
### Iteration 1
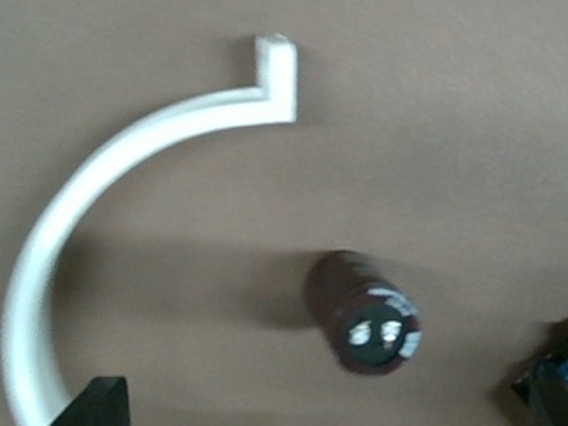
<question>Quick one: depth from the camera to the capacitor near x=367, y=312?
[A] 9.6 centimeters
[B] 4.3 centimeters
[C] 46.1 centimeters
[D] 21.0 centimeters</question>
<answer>D</answer>
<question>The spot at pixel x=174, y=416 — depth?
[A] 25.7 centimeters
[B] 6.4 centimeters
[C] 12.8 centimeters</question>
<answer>A</answer>

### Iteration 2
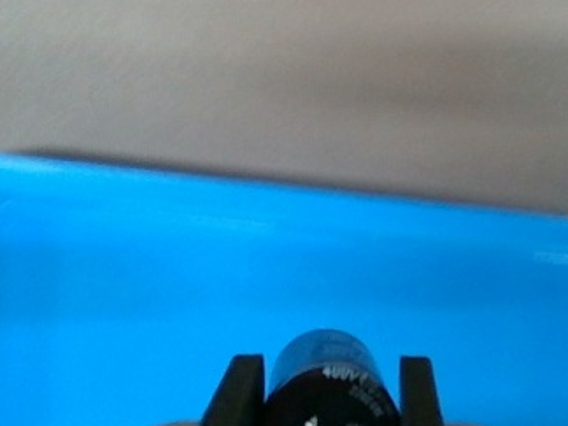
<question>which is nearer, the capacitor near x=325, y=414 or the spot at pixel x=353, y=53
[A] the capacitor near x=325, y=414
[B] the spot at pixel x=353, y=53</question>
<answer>A</answer>
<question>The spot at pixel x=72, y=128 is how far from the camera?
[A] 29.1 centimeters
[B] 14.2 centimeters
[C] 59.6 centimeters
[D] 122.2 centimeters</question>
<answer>A</answer>
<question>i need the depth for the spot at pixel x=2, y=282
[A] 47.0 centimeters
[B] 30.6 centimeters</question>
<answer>B</answer>
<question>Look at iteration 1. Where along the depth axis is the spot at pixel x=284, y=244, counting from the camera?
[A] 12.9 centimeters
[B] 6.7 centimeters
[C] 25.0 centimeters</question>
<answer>C</answer>
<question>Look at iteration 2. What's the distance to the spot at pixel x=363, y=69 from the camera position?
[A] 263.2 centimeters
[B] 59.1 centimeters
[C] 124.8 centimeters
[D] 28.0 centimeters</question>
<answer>D</answer>
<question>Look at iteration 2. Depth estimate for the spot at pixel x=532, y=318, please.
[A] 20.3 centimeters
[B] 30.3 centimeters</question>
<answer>B</answer>
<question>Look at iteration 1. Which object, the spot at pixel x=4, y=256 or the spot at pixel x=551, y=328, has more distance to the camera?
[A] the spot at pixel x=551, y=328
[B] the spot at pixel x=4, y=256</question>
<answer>A</answer>
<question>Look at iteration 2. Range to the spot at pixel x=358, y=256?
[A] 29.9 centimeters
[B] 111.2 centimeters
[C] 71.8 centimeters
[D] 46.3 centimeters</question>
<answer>A</answer>
